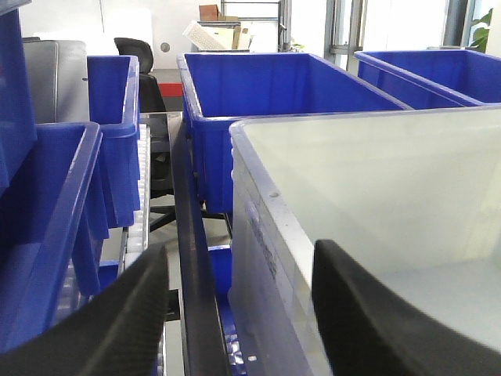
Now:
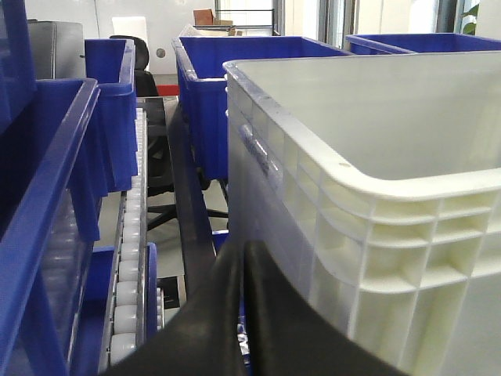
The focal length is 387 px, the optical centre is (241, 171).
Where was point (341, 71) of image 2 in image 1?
[351, 131]
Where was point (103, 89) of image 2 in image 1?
[106, 132]
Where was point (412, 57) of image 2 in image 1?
[426, 115]
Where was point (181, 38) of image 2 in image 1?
[186, 55]
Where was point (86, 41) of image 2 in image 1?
[89, 60]
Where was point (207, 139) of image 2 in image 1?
[211, 175]
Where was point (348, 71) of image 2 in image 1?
[359, 131]
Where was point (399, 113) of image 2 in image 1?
[410, 170]
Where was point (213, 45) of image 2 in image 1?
[218, 63]
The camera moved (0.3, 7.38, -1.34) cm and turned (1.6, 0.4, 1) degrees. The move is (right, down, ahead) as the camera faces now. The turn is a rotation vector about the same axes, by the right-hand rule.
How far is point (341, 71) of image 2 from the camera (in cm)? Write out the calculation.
In image 1: (351, 131)
Lens distortion: small
With the camera's turn undone = (351, 131) rotated by (-1.6, -0.4, -1) degrees = (347, 140)
Disparity in y = 140 - 71 = 69 px
Pixels from centre = 140 - 171 = -31 px
Depth = (focal length * move down - pixels from centre * move ahead) / disparity = (387 * 7.38 - (-31) * (-1.34)) / 69 = (2856.06 - 41.54) / 69 = 2814.52 / 69 = 40.8 cm
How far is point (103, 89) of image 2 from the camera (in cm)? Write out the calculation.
In image 1: (106, 132)
Lens distortion: small
With the camera's turn undone = (106, 132) rotated by (-1.6, -0.4, -1) degrees = (103, 145)
Disparity in y = 145 - 89 = 56 px
Pixels from centre = 145 - 171 = -26 px
Depth = (focal length * move down - pixels from centre * move ahead) / disparity = (387 * 7.38 - (-26) * (-1.34)) / 56 = (2856.06 - 34.84) / 56 = 2821.22 / 56 = 50.4 cm
